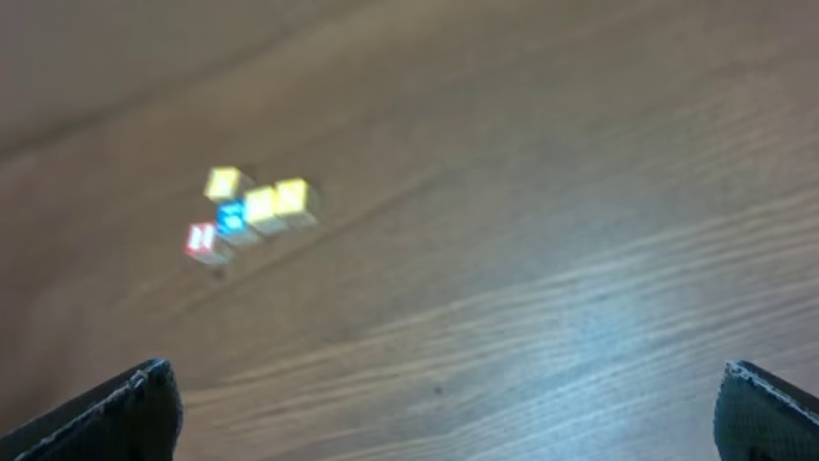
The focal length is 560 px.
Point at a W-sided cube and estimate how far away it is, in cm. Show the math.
Pixel: (237, 233)
Endpoints: (223, 203), (243, 244)
Size in pixels = √((243 - 223)² + (244 - 203)²) = 46 px
Actual size ≈ 4.4 cm
Depth = focal length × actual size / size in pixels = 560 × 4.4 / 46 = 53.6 cm
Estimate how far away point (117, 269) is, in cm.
57.4
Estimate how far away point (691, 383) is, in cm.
37.0
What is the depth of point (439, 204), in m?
0.489
